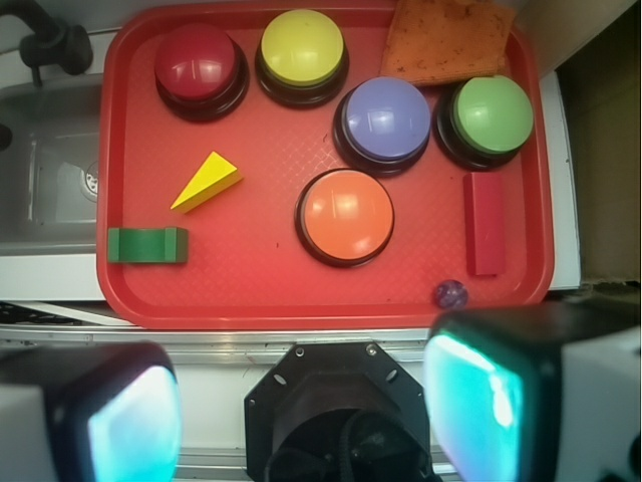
The width across the green arch block works out to 2.9cm.
The distance from the camera to the orange button near (345, 214) is 26.4cm.
In real life, the green arch block is about 6.6cm long.
The real-world width of the orange button near (345, 214) is close to 7.9cm.
The distance separating the green arch block near (146, 245) and the red tray near (250, 292) is roughly 9.7cm.
The camera depth at the small yellow wedge is 27.0cm.
The estimated distance from the yellow button near (302, 48) to the small yellow wedge near (205, 183) is 13.7cm.
The yellow button near (302, 48) has a depth from the camera of 26.8cm.
